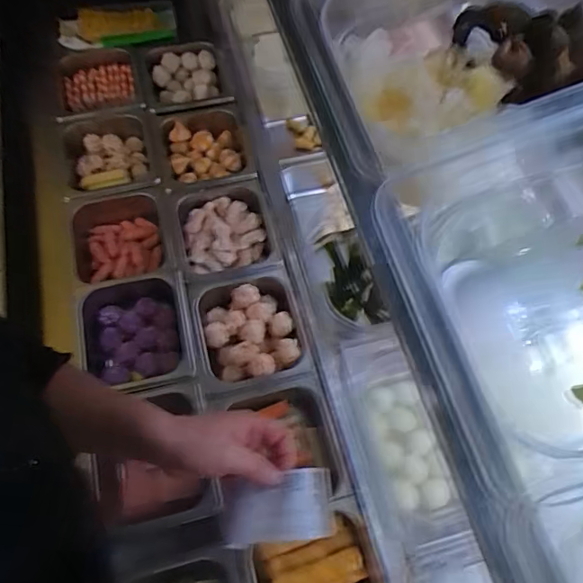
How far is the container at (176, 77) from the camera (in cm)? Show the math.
Opposite edges: (139, 80), (221, 66)
Actual span ≈ 16.0 cm
Span in pixels = √((221 - 139)² + (80 - 66)²) = 83 px
Focal length ≈ 510 px
Distance from the camera = focal length × actual span / span in pixels = 510 × 16.0 / 83 = 98.3 cm
